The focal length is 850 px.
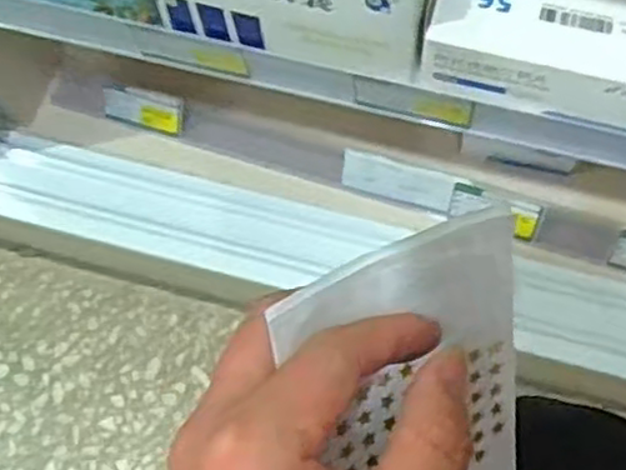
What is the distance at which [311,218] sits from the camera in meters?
0.69

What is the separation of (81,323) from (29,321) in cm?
4.9

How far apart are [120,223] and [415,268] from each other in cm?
47.7

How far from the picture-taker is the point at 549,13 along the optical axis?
0.42 metres

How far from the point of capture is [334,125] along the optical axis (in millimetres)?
673

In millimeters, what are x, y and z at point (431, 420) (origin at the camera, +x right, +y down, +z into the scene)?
(35, 54, 248)

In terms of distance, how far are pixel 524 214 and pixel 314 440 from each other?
451 millimetres

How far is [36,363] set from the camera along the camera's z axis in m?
0.78

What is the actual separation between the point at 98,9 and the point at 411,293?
0.29m

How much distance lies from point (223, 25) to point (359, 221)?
0.829 feet

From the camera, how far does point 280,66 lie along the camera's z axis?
0.49 m

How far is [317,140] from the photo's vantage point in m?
0.68

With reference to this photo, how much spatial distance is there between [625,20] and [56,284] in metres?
0.57

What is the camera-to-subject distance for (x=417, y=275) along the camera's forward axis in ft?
0.94

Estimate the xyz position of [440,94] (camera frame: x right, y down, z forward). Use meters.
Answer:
(0.070, -0.077, 0.461)

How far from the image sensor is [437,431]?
0.25 metres

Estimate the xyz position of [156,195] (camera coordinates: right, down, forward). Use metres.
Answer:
(-0.130, -0.033, 0.719)

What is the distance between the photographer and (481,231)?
29.9 cm
